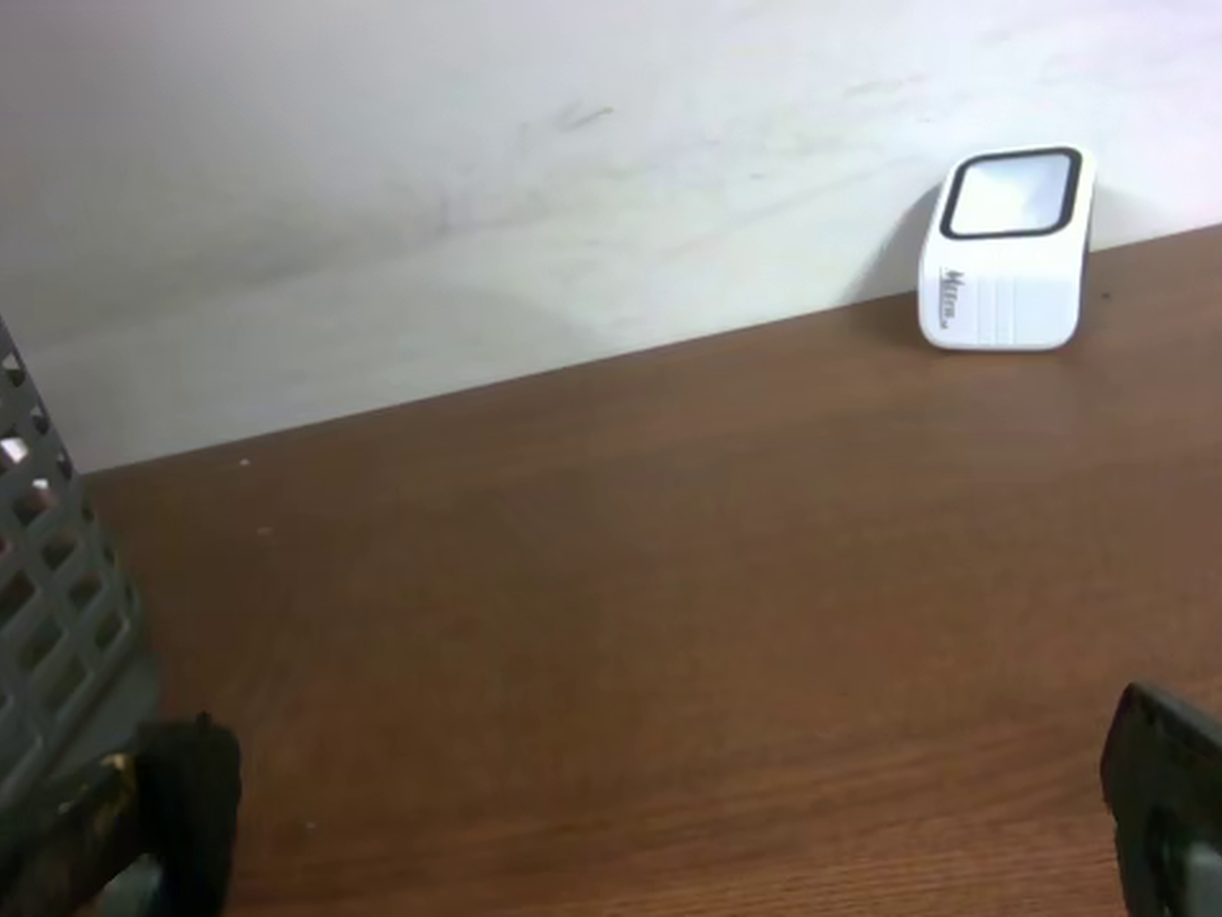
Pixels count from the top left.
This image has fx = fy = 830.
For a two-finger grasp, how wide is the white scanner?
A. 8.9 centimetres
B. 4.1 centimetres
C. 19.3 centimetres
D. 1.9 centimetres
-> A.
